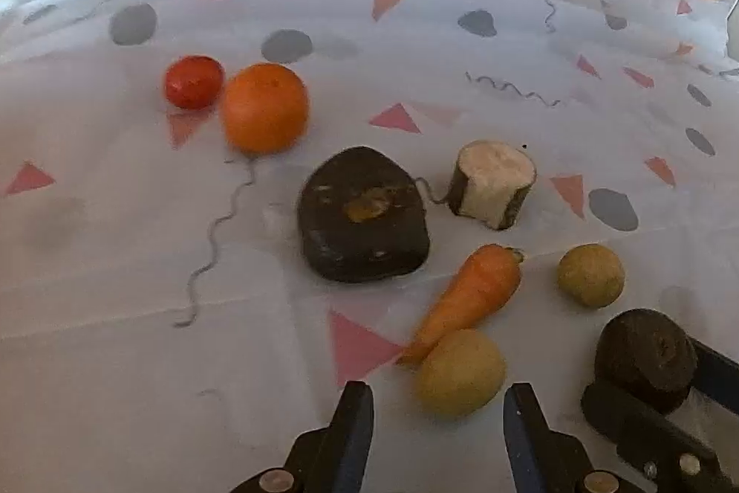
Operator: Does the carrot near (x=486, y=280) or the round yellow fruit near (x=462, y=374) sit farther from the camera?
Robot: I'd go with the carrot.
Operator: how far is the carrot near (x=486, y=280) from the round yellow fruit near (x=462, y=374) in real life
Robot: Looks like 0.038 m.
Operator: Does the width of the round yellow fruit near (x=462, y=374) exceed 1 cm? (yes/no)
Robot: Yes.
